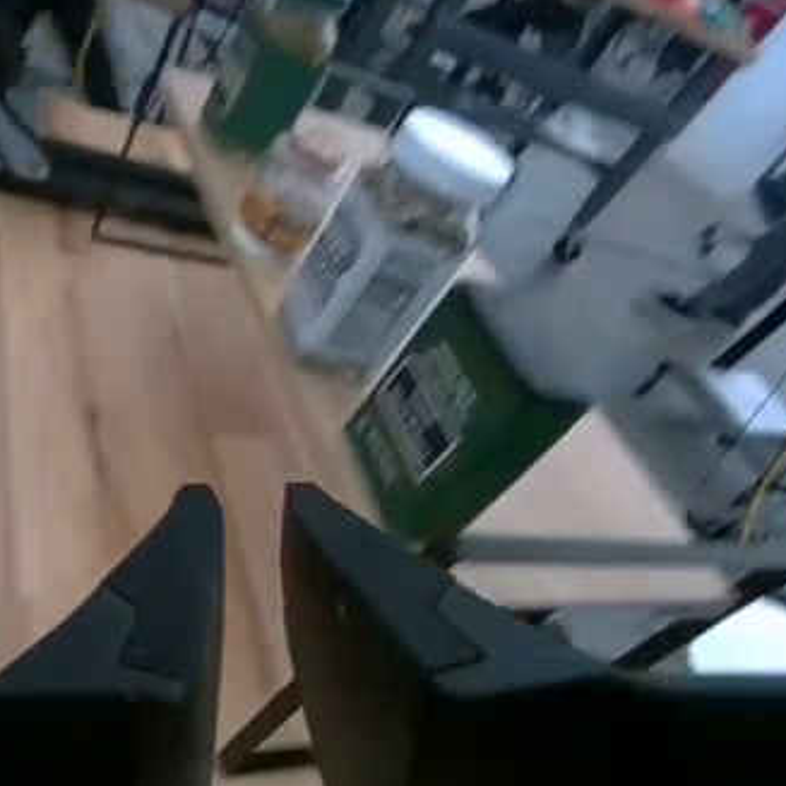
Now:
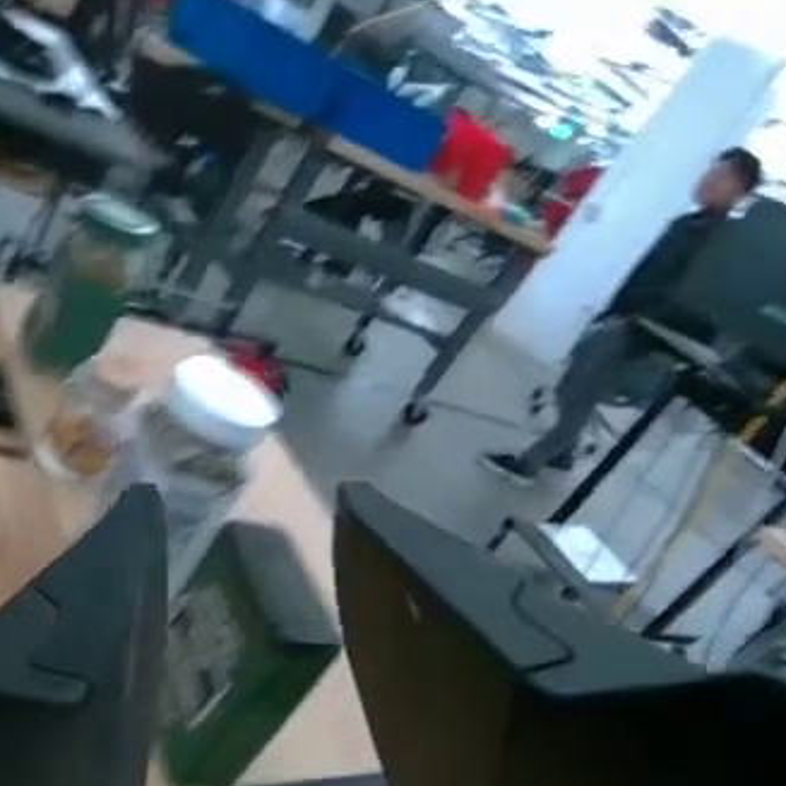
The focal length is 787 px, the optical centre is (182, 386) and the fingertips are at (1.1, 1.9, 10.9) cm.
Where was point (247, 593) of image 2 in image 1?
[487, 344]
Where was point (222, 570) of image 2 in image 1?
[452, 328]
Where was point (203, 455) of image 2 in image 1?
[429, 214]
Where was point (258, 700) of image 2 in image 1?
[493, 454]
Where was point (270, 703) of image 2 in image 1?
[505, 458]
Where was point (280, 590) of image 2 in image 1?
[521, 345]
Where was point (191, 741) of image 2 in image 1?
[416, 496]
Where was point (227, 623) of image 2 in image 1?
[459, 380]
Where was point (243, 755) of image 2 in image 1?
[467, 512]
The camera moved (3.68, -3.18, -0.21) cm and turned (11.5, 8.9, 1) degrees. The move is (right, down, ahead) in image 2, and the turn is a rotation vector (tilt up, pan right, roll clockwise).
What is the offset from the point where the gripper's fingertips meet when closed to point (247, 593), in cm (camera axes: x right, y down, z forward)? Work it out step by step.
In image 1: (487, 344)
Lens distortion: small
Without the rotation = (487, 344) rotated by (-11.5, -8.9, -1) degrees = (356, 497)
Shift in x = 356 − 247 = 109 px
Pixels from centre = 356 − 182 = 174 px
Depth = (focal length × move right − pixels from centre × move ahead) ÷ shift = (787 × 3.68 − 174 × (-0.21)) ÷ 109 = (2896.16 − (-36.54)) ÷ 109 = 2932.7 ÷ 109 = 26.9 cm
Right of the camera = (x − centre x) × depth ÷ focal length = (247 − 182) × 26.9 ÷ 787 = 2.2 cm
Down from the camera = (y − centre y) × depth ÷ focal length = (593 − 386) × 26.9 ÷ 787 = 7.1 cm
From the fingertips = (right, down, depth) − fingertips = (2.2, 7.1, 26.9) − (1.1, 1.9, 10.9) = (1.1, 5.2, 16.0) cm
Between the fingers? no
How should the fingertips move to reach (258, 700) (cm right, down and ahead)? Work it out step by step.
In image 1: (493, 454)
Lens distortion: small
Without the rotation = (493, 454) rotated by (-11.5, -8.9, -1) degrees = (370, 607)
Shift in x = 370 − 258 = 112 px
Pixels from centre = 370 − 182 = 188 px
Depth = (focal length × move right − pixels from centre × move ahead) ÷ shift = (787 × 3.68 − 188 × (-0.21)) ÷ 112 = (2896.16 − (-39.48)) ÷ 112 = 2935.64 ÷ 112 = 26.2 cm
Right of the camera = (x − centre x) × depth ÷ focal length = (258 − 182) × 26.2 ÷ 787 = 2.5 cm
Down from the camera = (y − centre y) × depth ÷ focal length = (700 − 386) × 26.2 ÷ 787 = 10.5 cm
From the fingertips = (right, down, depth) − fingertips = (2.5, 10.5, 26.2) − (1.1, 1.9, 10.9) = (1.4, 8.6, 15.3) cm
Between the fingers? no
